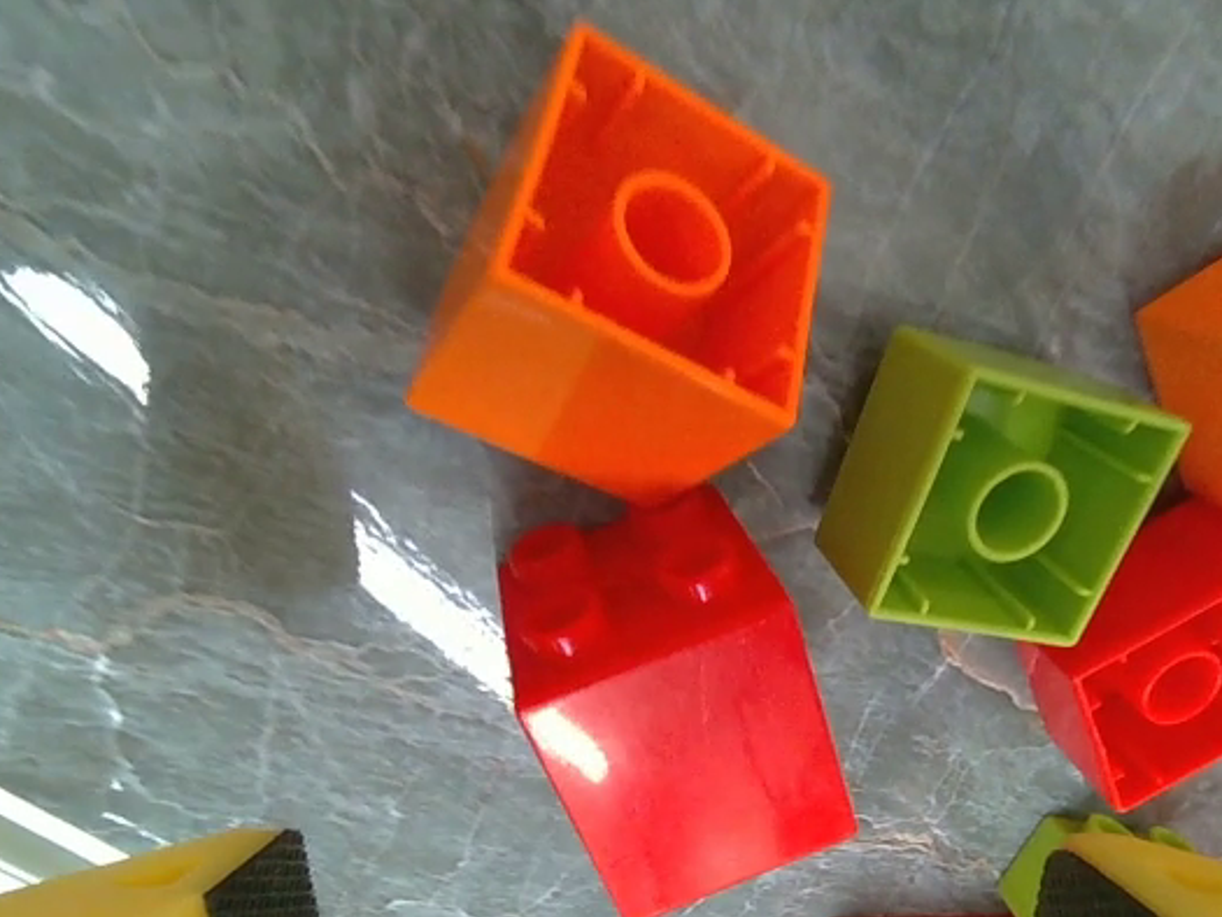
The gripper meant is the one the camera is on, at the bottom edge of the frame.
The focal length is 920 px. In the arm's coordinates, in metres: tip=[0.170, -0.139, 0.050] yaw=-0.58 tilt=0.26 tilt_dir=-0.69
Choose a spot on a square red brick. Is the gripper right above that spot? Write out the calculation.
Square red brick: pixel (673, 701)
Going straight down, the gripper lands at: (647, 798)
Error right in the picture ≈ 0.003 m
Error up in the picture ≈ 0.013 m
Picture right, in the arm's axes = (cos(yaw), sin(yaw)) = (cos(-0.58), sin(-0.58)) = (0.836, -0.548)
Picture up, in the arm's axes = (-sin(yaw), cos(yaw)) = (0.548, 0.836)
Move = error right × picture right + error up × picture up = 0.003 × (0.836, -0.548) + 0.013 × (0.548, 0.836) = (0.010, 0.009) m
New position = tip + move = (0.170, -0.139) + (0.010, 0.009) = (0.180, -0.130) m
Length of the move = √(0.010² + 0.009²) = 0.013 m
Lined up (within 0.02 m)? 0.013 < 0.02, so yes
